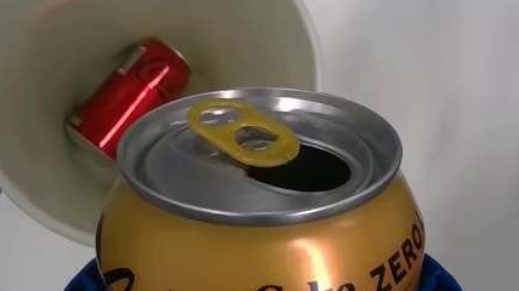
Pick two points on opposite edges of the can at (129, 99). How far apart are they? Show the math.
Actual span ≈ 12.0 cm
Edge pixels: (87, 147), (174, 50)
Span in the image = √((174 - 87)² + (147 - 50)²) = 130 px
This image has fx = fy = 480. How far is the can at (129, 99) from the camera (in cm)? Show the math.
Depth = focal length × actual span / span in the image = 480 × 12.0 / 130 = 44.3 cm
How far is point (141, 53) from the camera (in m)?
0.44
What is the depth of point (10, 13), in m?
0.28
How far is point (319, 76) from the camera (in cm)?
30.0
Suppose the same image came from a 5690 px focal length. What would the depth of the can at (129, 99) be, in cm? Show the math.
Depth = focal length × actual span / span in the image = 5690 × 12.0 / 130 = 525.2 cm
